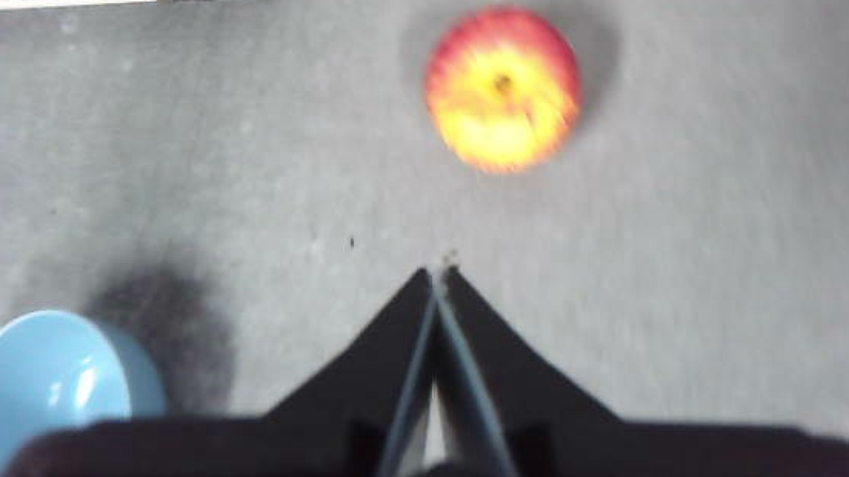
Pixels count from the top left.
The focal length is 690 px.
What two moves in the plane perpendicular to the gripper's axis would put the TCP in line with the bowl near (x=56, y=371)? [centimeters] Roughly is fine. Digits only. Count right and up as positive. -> [-22, -19]
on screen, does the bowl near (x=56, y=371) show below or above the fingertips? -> below
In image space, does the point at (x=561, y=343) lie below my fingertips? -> yes
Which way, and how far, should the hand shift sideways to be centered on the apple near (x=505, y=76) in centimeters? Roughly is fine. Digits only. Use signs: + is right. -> 3
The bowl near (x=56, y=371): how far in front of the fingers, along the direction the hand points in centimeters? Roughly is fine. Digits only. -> 22
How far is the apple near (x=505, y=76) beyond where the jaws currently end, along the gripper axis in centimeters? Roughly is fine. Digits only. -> 19
